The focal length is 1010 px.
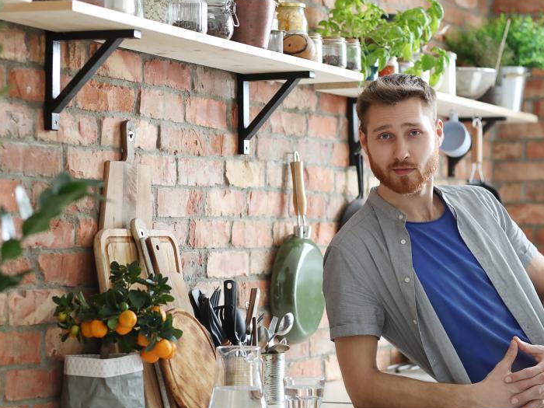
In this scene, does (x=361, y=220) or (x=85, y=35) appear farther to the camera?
(x=361, y=220)

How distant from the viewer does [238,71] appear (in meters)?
2.49

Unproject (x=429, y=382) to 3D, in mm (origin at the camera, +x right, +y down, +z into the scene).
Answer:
(342, 388, 2191)

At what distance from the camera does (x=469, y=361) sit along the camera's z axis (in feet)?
7.46

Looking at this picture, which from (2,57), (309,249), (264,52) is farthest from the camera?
(309,249)

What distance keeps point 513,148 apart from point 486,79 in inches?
24.0

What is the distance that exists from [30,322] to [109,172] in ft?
1.18

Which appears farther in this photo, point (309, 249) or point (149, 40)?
point (309, 249)

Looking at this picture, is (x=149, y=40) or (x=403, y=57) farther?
(x=403, y=57)

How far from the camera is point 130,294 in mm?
1952

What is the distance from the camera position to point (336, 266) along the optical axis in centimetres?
229

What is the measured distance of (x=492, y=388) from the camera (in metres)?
2.15

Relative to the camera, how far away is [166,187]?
90.2 inches

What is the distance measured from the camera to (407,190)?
7.60 ft

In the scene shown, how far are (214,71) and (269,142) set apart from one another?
299 mm

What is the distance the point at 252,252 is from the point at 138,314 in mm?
692

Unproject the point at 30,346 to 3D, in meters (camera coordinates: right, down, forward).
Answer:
(-0.46, 0.27, 1.94)

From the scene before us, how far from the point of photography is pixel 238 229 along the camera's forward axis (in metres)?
2.55

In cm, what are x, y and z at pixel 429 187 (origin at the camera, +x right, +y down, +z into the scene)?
(37, -4, 239)

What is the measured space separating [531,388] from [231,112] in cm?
98

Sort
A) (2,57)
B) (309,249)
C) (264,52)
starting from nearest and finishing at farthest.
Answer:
(2,57) < (264,52) < (309,249)

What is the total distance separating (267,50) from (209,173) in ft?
1.15

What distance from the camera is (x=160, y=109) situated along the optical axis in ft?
7.49
